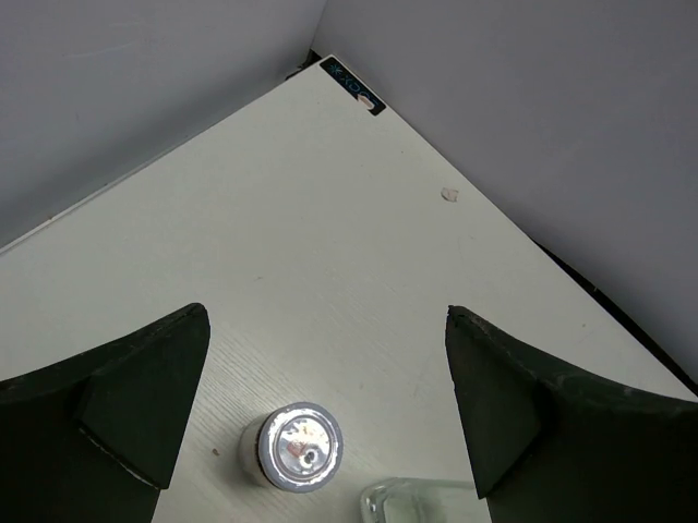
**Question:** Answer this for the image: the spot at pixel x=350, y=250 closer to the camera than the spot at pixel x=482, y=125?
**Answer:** Yes

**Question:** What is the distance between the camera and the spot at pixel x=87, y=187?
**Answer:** 43.8 centimetres

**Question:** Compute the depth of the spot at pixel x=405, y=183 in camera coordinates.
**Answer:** 57.6 centimetres

